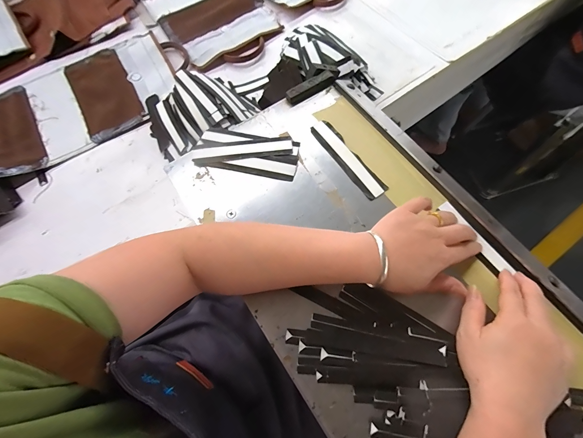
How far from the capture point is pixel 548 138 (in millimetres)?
934

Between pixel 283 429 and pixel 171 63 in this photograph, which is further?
pixel 171 63

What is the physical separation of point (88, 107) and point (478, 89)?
127.8cm

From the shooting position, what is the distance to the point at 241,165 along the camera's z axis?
14.76 inches

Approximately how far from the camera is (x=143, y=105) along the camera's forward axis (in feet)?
1.849

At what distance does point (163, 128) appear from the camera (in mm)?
553

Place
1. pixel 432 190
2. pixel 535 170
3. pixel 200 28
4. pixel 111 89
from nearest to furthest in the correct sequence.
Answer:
pixel 432 190
pixel 111 89
pixel 200 28
pixel 535 170

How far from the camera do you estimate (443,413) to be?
0.850 ft

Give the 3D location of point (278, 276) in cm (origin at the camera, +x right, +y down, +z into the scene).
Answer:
(-1.3, 5.8, 27.5)

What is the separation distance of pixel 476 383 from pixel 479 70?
792 millimetres

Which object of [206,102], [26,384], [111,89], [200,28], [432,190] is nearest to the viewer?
[26,384]

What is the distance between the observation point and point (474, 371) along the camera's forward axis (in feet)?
0.810

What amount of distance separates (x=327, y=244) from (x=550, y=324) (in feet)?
0.733

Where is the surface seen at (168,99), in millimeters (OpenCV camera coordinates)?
(-250, -243, 550)

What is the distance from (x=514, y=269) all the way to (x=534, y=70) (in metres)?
1.056

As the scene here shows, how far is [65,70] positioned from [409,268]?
2.577 ft

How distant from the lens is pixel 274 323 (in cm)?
30.7

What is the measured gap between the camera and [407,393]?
0.881 feet

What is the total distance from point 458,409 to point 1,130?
0.872 m

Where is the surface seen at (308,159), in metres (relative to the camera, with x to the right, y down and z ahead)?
(0.024, -0.083, 0.378)

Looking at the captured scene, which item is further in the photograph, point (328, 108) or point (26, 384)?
point (328, 108)

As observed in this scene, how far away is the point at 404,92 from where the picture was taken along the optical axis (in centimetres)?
56.0
